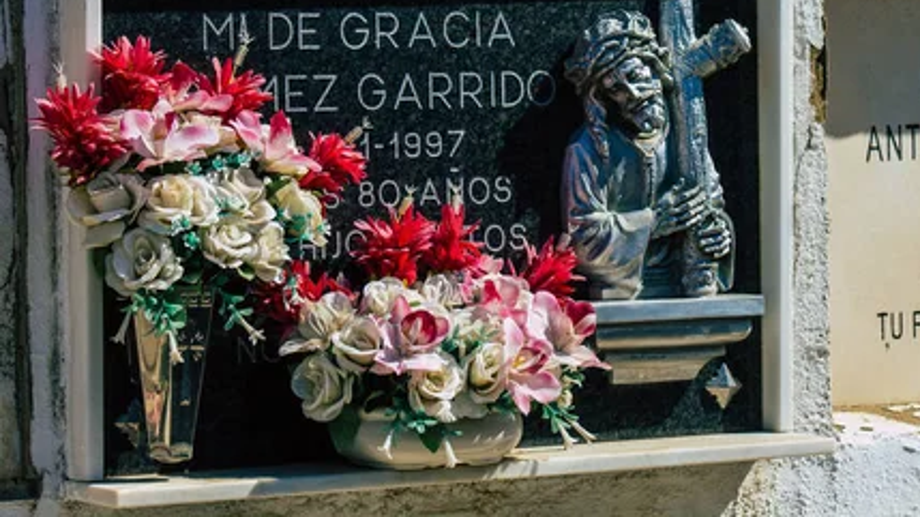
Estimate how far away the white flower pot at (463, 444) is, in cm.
490.6
